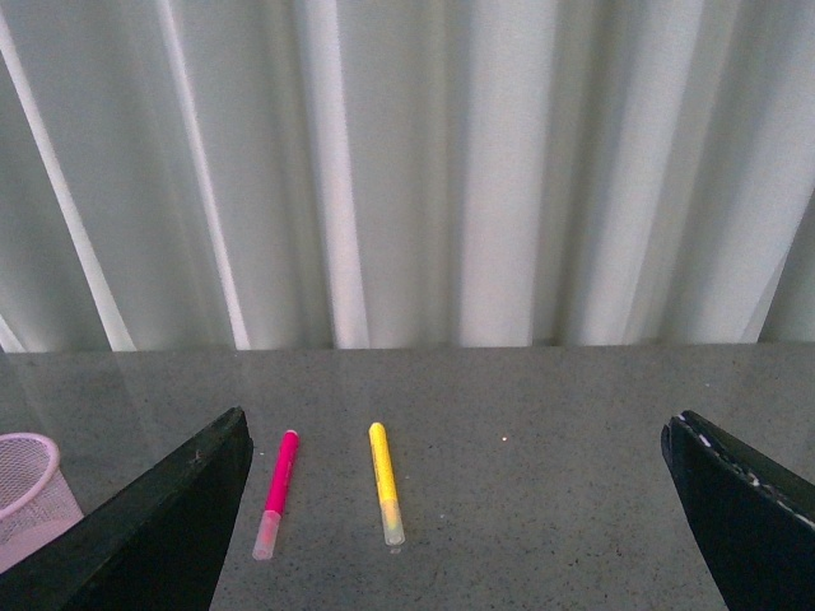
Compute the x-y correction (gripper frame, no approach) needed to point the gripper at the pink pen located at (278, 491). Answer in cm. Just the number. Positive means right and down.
-12.3, 28.8
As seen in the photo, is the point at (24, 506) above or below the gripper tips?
below
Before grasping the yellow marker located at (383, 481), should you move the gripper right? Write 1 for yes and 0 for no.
0
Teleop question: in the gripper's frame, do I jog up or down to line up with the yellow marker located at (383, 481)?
down
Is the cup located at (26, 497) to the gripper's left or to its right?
left
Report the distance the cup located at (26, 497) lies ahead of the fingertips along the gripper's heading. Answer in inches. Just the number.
5.7
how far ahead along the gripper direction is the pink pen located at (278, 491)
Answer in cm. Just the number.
22.7
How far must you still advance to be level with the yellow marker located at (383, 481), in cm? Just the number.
23.8
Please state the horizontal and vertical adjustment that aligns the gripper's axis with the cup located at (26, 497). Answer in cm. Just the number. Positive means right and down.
-25.5, 19.6
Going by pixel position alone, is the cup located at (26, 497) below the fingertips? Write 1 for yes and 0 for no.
1
